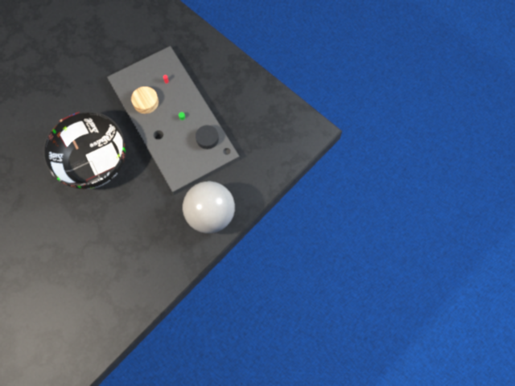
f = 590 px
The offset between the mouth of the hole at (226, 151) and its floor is 0.2 inches.
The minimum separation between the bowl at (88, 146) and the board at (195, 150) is 1.1 inches.
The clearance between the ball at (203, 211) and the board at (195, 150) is 0.8 inches.
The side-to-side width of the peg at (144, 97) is 1.4 inches.
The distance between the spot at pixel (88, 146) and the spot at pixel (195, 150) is 5.9 inches.
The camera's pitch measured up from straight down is 20 deg.
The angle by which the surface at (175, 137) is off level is 0 deg.
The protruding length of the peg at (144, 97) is 0.5 inches.
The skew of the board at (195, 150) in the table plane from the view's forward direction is 29 deg.
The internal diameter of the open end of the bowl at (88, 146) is 4.0 inches.
